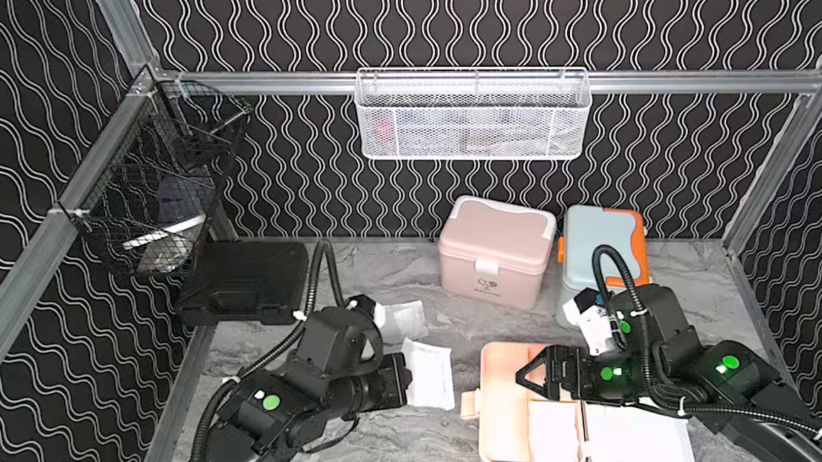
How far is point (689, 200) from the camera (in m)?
1.192
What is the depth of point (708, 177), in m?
1.132
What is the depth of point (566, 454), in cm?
79.5
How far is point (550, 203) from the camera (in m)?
1.194
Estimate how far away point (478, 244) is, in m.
1.027
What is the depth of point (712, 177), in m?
1.132
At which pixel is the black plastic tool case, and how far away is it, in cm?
(263, 280), 109.2 cm
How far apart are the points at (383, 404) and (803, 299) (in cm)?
85.7
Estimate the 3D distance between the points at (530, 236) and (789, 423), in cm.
63.0
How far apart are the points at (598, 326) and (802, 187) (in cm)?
65.0
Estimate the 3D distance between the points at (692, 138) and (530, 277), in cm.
44.4
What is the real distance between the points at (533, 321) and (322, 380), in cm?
62.8
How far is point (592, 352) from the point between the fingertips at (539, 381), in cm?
10.4
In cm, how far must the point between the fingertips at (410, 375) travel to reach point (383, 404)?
10.4
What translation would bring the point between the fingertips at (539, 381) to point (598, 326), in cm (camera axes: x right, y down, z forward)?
6.5, -7.9, -5.8
